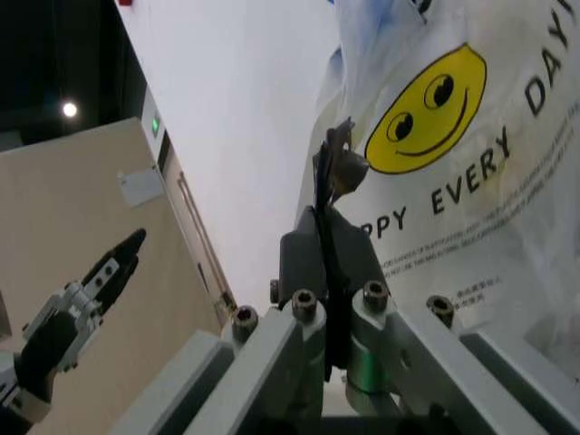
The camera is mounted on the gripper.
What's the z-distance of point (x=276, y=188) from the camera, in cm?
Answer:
Depth: 66.5 cm.
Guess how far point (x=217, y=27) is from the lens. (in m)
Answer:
0.680 m or so.
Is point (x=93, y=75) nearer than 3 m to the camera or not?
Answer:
Nope.
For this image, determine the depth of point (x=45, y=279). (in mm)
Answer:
Roughly 1772 mm.
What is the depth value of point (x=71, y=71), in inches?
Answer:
Approximately 142.7 in.
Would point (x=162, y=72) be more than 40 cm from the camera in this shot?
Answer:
Yep.
